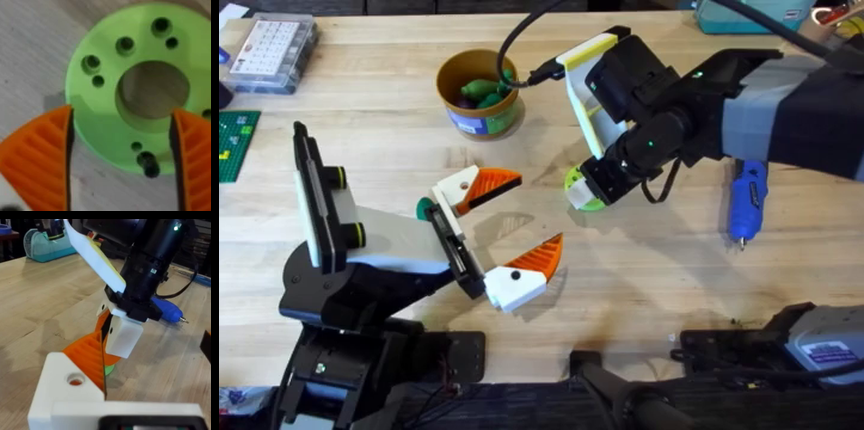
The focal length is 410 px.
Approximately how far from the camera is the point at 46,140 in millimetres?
155

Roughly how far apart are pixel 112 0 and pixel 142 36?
0.030 metres

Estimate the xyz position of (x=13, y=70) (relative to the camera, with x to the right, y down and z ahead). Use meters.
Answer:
(-0.051, -0.019, 0.229)

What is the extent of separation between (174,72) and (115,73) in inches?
1.39

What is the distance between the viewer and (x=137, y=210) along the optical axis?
25.0 cm

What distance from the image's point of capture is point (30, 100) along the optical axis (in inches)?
9.22

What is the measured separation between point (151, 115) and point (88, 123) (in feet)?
0.121

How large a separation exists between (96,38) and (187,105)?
5.5cm

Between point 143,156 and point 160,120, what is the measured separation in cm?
2.3

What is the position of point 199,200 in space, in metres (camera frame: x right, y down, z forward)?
(0.030, 0.030, 0.127)

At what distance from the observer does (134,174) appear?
0.795 feet

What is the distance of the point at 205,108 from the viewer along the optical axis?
0.205 meters

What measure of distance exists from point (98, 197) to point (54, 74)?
0.081 meters

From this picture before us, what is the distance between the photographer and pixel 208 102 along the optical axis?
20.0 centimetres

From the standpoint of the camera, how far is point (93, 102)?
207 millimetres

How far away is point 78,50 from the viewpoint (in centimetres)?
19.9

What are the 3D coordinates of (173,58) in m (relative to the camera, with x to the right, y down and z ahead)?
(0.033, -0.022, 0.195)

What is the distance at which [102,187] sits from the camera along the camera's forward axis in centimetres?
24.8
